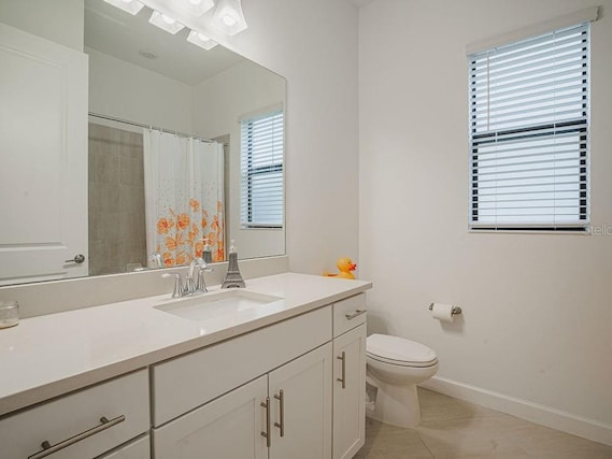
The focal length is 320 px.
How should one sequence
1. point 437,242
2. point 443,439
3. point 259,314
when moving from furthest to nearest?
point 437,242, point 443,439, point 259,314

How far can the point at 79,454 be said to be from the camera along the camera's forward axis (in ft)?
2.02

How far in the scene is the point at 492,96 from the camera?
2.05 meters

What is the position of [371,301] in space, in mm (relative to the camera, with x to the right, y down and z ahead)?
(521, 574, 2577)

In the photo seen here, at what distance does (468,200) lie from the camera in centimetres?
211

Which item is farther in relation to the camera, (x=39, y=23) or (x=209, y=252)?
(x=209, y=252)

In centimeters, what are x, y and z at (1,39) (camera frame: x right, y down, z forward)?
(-91, -57, 95)

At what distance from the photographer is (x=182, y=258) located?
4.73 ft

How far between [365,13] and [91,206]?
248cm

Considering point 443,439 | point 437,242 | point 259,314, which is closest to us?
point 259,314

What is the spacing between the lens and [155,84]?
134cm

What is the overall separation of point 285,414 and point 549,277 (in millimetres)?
1690

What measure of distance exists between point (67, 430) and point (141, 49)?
1.33 meters

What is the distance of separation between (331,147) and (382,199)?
1.84 ft

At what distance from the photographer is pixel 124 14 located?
1264 millimetres

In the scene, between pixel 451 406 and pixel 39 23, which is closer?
pixel 39 23

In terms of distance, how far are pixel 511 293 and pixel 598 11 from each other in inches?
62.4

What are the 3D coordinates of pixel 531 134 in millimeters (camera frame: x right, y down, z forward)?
(1338, -562, 1927)

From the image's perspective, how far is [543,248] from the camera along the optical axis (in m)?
1.88

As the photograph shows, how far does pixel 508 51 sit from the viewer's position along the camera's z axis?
2.00 metres

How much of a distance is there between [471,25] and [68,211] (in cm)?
247

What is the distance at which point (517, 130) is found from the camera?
1.97m
